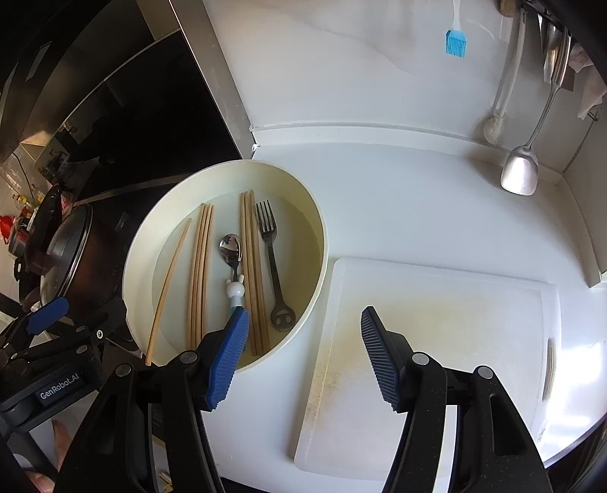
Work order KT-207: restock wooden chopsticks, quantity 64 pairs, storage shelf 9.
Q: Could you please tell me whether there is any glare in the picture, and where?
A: Yes, there is a bright glare on the counter near the right edge.
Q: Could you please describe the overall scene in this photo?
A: The photo looks down on a white kitchen counter with a cutting board and a pale container holding chopsticks, a fork and a spoon. Kitchen tools hang against the wall at the upper right, and dark cookware sits on the left. The two jaws of a black and blue gripper reach in from the bottom.
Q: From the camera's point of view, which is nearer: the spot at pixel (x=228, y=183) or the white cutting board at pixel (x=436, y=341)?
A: the white cutting board at pixel (x=436, y=341)
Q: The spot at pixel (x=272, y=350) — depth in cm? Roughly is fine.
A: approximately 19 cm
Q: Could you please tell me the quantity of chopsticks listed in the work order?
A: 64 pairs
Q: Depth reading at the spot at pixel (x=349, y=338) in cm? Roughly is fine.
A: approximately 25 cm
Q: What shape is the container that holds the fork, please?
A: Round
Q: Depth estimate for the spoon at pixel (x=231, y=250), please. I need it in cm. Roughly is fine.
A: approximately 29 cm
